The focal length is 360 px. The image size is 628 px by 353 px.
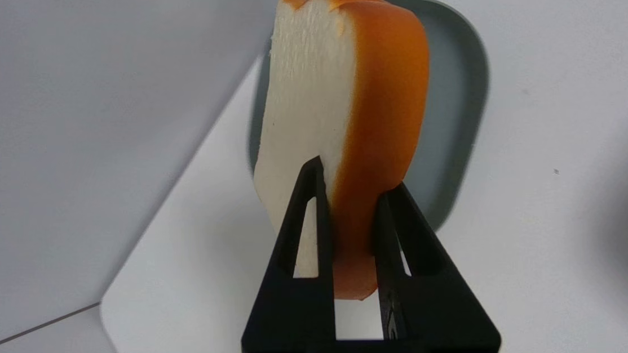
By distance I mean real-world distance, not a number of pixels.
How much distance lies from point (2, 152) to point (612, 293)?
349 mm

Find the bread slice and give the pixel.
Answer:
(318, 113)

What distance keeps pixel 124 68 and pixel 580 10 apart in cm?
25.7

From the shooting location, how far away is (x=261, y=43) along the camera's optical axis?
261 millimetres

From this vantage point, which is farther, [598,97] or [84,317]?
[84,317]

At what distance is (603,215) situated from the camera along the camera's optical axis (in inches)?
6.68

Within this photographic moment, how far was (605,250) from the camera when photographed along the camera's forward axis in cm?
17.1

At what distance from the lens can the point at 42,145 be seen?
0.239 m

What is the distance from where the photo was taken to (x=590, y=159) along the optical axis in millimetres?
170

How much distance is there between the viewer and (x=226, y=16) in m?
0.247

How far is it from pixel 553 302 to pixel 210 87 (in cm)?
26.2

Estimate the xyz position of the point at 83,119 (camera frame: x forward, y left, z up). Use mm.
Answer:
(244, 156, 39)

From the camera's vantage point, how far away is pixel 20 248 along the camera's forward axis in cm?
28.6

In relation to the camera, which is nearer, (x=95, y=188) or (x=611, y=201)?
(x=611, y=201)

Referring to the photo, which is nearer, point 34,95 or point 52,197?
point 34,95

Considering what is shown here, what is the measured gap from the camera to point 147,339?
36.8 cm

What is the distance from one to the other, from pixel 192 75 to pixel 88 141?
87 mm

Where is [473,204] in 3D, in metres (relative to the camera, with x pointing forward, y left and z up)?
(0.197, -0.087, -0.015)
